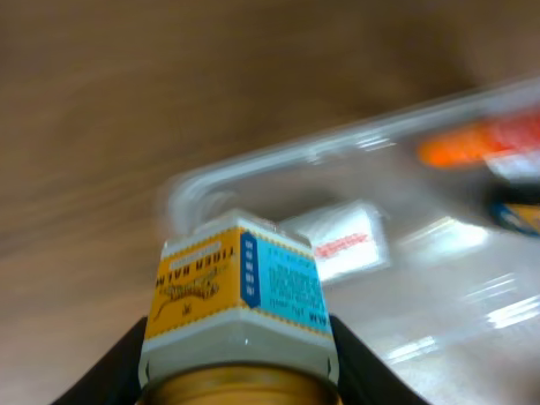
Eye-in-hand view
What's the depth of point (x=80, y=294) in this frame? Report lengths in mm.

274 millimeters

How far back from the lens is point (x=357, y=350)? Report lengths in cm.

7.5 centimeters

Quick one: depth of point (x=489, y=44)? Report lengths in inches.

13.4 inches

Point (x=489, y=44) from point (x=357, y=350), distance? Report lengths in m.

0.360 meters

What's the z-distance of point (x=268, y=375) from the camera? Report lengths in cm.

6.8 centimeters

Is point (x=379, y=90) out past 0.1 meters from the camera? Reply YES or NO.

YES

